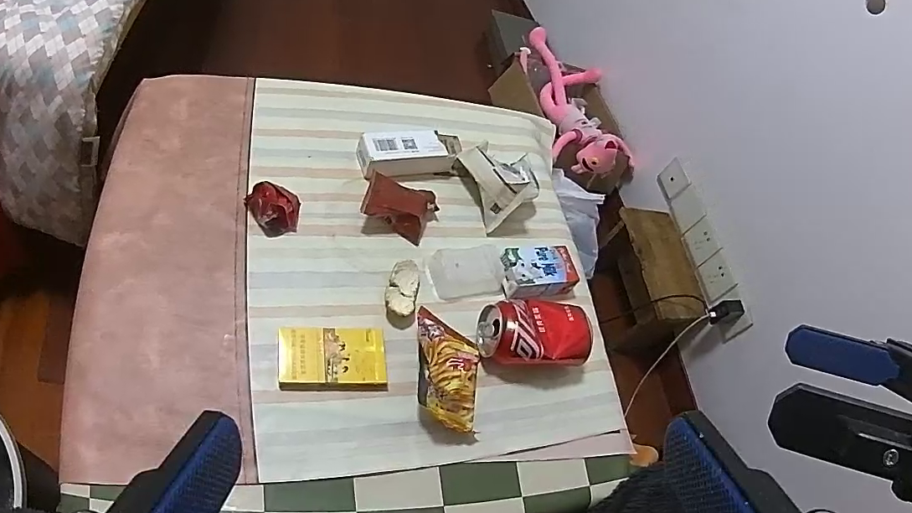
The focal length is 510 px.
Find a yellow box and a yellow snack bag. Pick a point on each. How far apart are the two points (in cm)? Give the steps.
Yellow box: pixel (332, 357), depth ≈ 46.9 cm
Yellow snack bag: pixel (446, 380), depth ≈ 46.1 cm
Difference across the image ≈ 10.9 cm
Depth difference = 46.9 − 46.1 = 0.8 cm
Total distance = √(difference across the image² + depth difference²) = √(10.9² + 0.8²) = 10.9 cm
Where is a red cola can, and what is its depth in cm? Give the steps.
Pixel: (537, 332)
Edges: (477, 333), (591, 331)
Apparent size = √((591 − 477)² + (333 − 331)²) = 114 px
Real size ≈ 12.0 cm
Depth = focal length × real size ÷ apparent size = 510 × 12.0 ÷ 114 = 53.7 cm
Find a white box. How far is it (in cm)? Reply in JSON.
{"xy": [405, 152], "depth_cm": 59.8}
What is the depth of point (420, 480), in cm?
44.1
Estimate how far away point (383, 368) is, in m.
0.479
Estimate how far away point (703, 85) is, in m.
1.063
